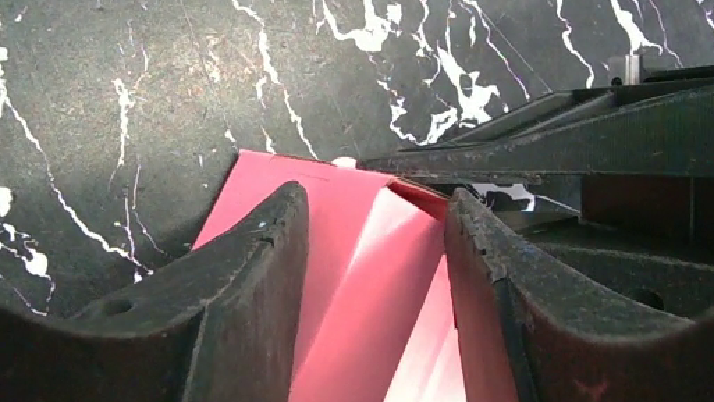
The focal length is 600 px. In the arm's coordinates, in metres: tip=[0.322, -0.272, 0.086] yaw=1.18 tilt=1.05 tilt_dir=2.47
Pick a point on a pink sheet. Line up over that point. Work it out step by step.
Pink sheet: at (376, 397)
Spot straight below the gripper: (374, 196)
Offset right in the image ≈ -0.004 m
Offset up in the image ≈ -0.045 m
Image right, in the arm's axes = (cos(yaw), sin(yaw)) = (cos(1.18), sin(1.18)) = (0.381, 0.925)
Image up, in the arm's axes = (-sin(yaw), cos(yaw)) = (-0.925, 0.381)
Move = offset right · image right + offset up · image up = -0.004 · (0.381, 0.925) + (-0.045) · (-0.925, 0.381) = (0.040, -0.021) m
New position = tip + move = (0.322, -0.272) + (0.040, -0.021) = (0.362, -0.293) m
Distance to move = √(0.040² + (-0.021)²) = 0.045 m
Lined up to begin with (within 0.02 m)? 0.045 ≥ 0.02, so no
